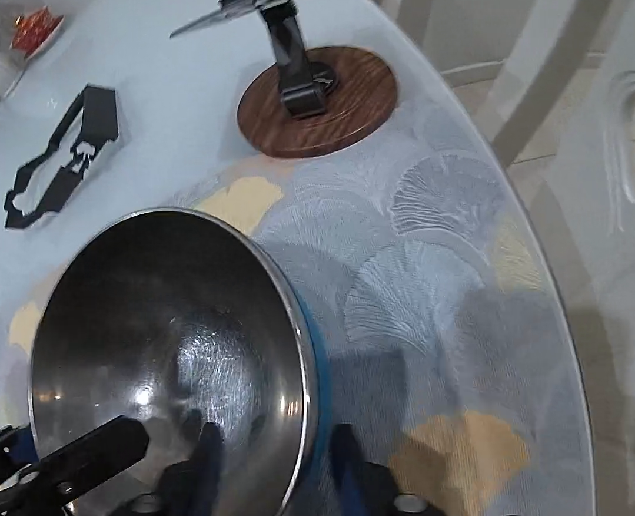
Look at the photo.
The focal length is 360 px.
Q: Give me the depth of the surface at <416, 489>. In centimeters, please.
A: Close to 10.9 cm.
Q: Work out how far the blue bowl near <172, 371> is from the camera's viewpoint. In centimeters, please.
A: It's roughly 13.4 cm from the lens.
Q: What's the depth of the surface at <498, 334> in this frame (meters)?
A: It's 0.119 m away.
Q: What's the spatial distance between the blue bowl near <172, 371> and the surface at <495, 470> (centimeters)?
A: I'd say 13.3 cm.
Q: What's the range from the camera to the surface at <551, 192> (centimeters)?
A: The surface at <551, 192> sits about 19.0 cm away.
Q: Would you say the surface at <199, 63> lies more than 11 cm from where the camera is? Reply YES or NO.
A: YES.
